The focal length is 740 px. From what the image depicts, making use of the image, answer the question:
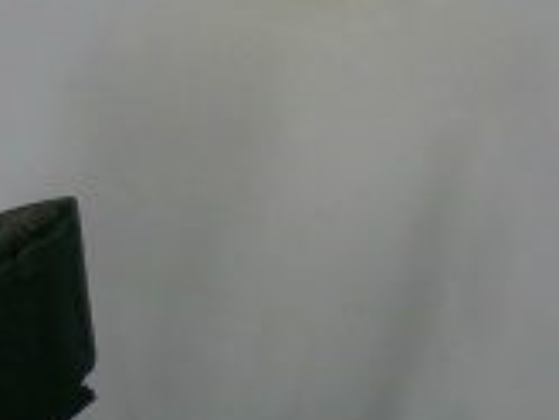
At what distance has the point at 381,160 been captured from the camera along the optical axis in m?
0.234

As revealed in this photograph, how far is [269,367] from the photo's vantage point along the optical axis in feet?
0.723

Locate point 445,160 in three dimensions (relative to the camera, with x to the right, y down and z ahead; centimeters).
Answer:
(5.4, -1.6, 23.2)

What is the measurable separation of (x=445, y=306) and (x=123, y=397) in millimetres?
98

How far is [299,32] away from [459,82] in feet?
0.185

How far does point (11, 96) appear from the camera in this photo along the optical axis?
9.95 inches

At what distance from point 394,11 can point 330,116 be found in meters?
0.045

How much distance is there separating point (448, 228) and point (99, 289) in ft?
0.354

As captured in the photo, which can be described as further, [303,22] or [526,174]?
[303,22]

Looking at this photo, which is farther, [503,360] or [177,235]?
[177,235]

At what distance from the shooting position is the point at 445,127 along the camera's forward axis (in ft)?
0.773

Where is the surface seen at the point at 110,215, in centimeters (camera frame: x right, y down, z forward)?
(-5.1, 0.2, 23.8)

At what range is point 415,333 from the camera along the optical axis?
0.218 metres

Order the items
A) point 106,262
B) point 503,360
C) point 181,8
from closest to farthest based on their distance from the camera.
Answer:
point 503,360
point 106,262
point 181,8

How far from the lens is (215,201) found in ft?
0.774

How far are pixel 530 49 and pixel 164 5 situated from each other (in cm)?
12.6

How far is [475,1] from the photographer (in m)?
0.247

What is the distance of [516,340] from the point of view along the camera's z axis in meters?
0.215

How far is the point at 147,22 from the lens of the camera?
25.6 cm

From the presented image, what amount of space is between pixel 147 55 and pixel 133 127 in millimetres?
26

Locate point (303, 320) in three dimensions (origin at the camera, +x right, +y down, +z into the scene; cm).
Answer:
(0.8, 3.3, 22.3)

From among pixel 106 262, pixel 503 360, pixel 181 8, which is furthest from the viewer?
pixel 181 8
